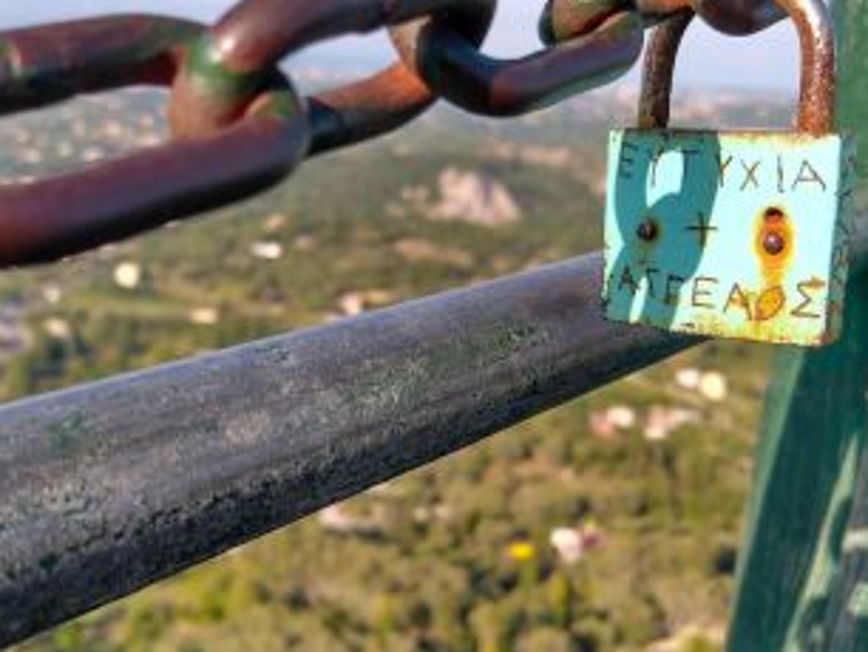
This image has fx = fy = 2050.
How far off is the padlock at [733, 202] from the padlock shackle at [809, 55] in centimetres? Format: JSON
Answer: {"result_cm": 3.4}
How far back from the lens is the padlock at [733, 202] in centimetres? Format: JSON
Answer: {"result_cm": 43.4}
Tell me the distance from the viewpoint to the padlock shackle at [809, 55]. (in centimetres) Format: JSON
Answer: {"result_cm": 42.4}
